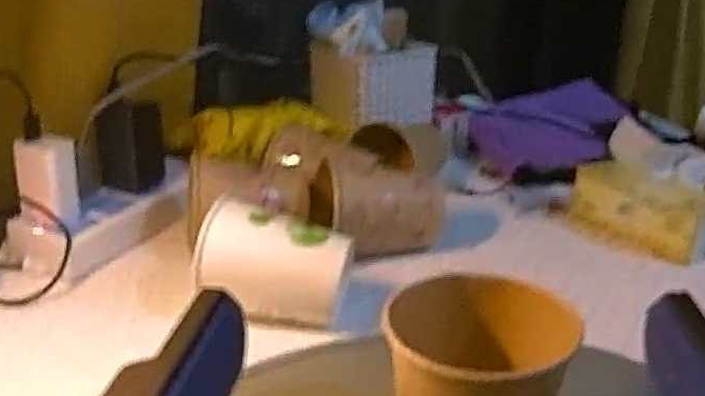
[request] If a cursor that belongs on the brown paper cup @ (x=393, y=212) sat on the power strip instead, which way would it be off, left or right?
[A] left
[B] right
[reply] [A] left
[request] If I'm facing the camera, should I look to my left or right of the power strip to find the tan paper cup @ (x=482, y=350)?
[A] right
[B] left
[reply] [B] left
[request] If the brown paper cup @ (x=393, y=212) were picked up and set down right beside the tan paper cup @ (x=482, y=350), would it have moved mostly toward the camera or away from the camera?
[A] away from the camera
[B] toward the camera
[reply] [B] toward the camera
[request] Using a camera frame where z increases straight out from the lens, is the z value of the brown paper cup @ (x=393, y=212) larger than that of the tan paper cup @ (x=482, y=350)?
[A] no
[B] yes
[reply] [B] yes
